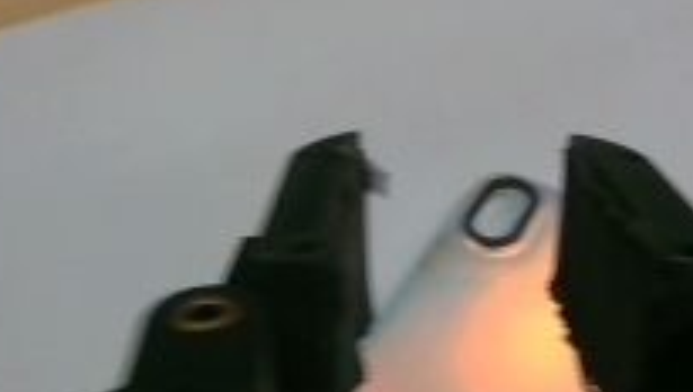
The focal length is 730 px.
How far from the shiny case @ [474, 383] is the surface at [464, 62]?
about 14.3 centimeters
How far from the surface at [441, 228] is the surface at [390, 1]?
about 13.0 centimeters
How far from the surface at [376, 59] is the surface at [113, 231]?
about 12.5 centimeters
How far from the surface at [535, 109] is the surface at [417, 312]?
about 10.3 centimeters
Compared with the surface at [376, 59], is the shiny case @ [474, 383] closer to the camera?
yes
